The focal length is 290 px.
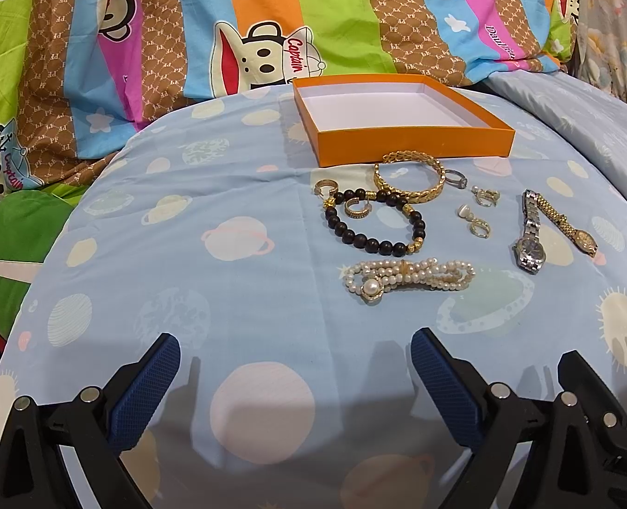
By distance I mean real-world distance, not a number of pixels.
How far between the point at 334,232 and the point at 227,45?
0.47 metres

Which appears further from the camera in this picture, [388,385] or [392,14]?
[392,14]

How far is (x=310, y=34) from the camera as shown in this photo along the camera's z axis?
0.42 metres

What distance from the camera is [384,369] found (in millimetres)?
120

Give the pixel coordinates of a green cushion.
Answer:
(19, 245)

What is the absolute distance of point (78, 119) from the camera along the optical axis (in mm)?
374

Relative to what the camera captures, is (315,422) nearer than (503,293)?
Yes

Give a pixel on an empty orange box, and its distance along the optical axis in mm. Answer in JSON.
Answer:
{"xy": [413, 141], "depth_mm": 221}

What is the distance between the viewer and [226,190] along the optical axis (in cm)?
22.1

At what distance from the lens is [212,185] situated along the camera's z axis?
22.7 cm

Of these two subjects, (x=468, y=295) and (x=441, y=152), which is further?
(x=441, y=152)

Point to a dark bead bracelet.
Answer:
(374,226)

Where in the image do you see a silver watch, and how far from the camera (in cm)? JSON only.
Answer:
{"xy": [530, 237], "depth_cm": 15.6}

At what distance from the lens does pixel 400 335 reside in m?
0.13

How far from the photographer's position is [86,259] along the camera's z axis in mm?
181

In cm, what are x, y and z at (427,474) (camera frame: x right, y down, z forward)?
(4.9, 9.0, 8.5)

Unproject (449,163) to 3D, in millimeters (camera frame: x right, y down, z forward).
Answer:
(122, -80, 225)

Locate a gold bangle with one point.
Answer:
(409, 177)

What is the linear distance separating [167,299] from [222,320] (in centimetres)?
4.1

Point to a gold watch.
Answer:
[569,229]

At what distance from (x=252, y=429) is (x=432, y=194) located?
0.608 ft

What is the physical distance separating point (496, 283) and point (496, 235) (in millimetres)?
43

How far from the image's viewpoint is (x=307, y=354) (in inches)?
5.05
